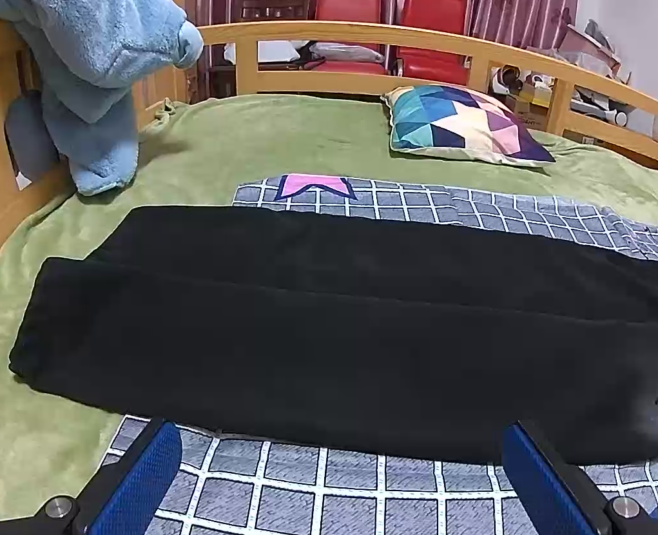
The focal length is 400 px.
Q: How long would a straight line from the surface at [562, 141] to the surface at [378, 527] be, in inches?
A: around 44.9 in
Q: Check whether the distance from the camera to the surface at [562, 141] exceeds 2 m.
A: no
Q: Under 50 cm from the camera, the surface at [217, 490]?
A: yes
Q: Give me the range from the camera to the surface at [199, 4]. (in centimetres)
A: around 196.1 cm
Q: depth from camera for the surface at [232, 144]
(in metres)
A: around 0.801 m
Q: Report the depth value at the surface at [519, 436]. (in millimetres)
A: around 95 mm
